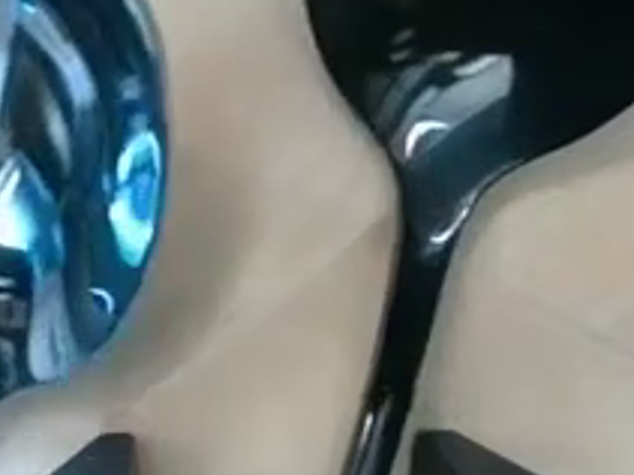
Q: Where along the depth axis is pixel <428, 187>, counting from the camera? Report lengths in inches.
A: 3.8 in.
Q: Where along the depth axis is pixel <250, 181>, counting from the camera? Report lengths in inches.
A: 4.0 in.
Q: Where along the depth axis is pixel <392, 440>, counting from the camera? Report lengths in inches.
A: 4.1 in.
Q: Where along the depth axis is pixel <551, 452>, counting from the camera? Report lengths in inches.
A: 4.1 in.
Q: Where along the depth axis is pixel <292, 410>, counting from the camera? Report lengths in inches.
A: 4.2 in.
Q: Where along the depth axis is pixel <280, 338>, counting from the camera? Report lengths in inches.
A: 4.2 in.
